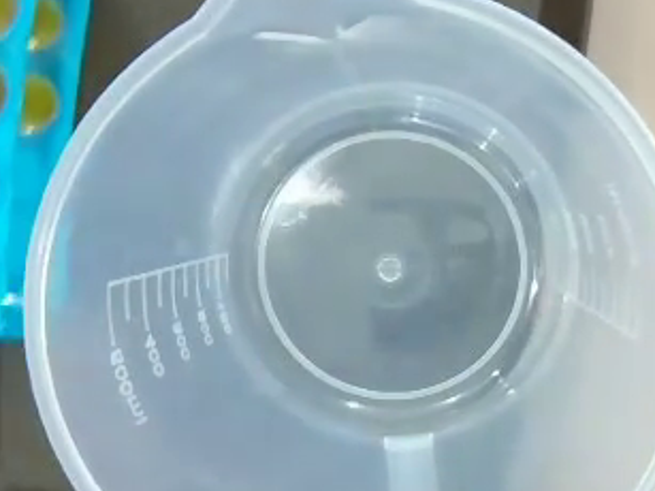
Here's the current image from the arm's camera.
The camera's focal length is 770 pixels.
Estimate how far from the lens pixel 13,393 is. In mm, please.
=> 381
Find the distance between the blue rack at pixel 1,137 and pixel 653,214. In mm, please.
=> 280
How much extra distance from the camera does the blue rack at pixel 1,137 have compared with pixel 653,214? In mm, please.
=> 209
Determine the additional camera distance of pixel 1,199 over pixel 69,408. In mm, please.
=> 204
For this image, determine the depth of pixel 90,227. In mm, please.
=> 111
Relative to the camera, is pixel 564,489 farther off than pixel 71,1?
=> no
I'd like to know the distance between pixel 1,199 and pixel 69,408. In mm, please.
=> 232
